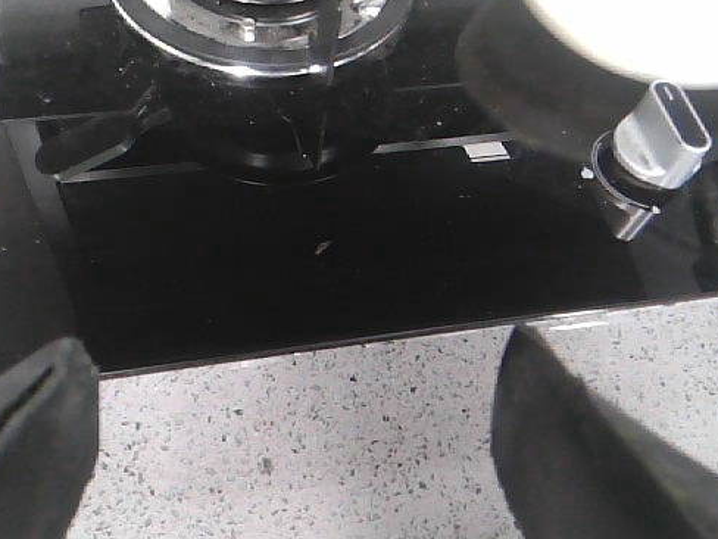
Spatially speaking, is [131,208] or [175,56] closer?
[131,208]

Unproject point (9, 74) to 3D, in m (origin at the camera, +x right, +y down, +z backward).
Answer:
(-0.175, -0.098, -0.351)

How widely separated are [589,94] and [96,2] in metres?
0.272

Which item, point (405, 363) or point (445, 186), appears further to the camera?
point (445, 186)

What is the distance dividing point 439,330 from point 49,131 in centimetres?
20.5

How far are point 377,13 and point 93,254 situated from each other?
0.672 feet

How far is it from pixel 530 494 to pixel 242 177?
10.01 inches

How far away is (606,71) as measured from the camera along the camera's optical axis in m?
0.402

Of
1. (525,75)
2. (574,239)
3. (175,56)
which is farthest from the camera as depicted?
(525,75)

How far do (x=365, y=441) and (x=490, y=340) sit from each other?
0.230ft

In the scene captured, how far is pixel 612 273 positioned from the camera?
334 millimetres

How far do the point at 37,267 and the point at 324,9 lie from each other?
0.173 m

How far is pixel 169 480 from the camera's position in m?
0.263

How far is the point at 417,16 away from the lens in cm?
40.9

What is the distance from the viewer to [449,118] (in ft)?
1.215

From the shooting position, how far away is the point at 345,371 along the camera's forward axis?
29.4cm

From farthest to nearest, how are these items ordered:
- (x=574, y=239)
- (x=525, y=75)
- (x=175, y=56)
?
(x=525, y=75), (x=175, y=56), (x=574, y=239)

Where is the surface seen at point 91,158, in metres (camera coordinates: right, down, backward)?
(-0.125, -0.052, -0.330)

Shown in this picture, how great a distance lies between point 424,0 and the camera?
0.417 metres

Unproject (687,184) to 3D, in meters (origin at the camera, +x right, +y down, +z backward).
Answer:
(0.161, -0.042, -0.366)

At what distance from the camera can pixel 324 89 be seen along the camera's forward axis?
0.371m

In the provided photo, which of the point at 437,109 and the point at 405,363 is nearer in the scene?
the point at 405,363

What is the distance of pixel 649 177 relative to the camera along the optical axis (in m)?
0.343
